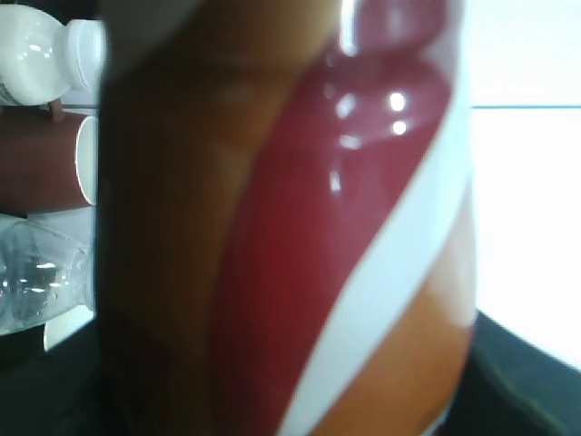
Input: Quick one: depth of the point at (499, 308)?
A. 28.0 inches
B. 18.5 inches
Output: B.
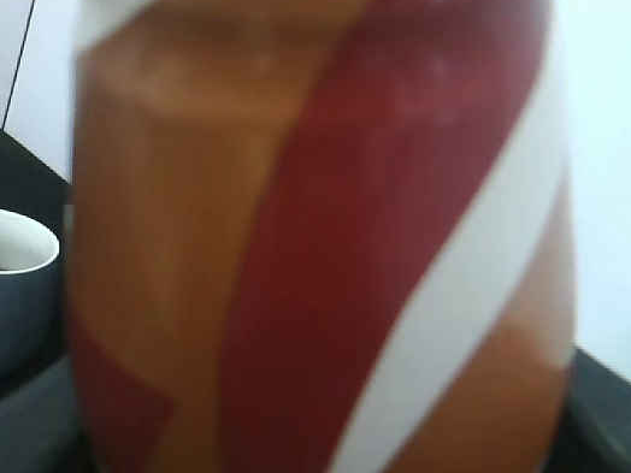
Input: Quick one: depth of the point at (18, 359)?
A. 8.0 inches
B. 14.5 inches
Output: B.
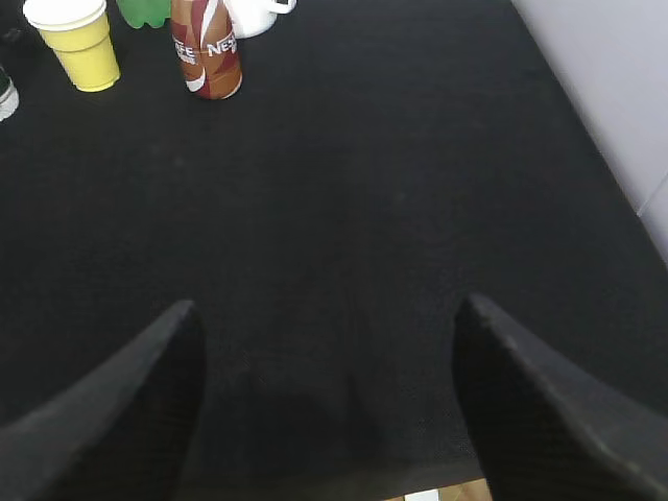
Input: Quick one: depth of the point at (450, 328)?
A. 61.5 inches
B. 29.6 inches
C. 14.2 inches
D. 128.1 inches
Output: C.
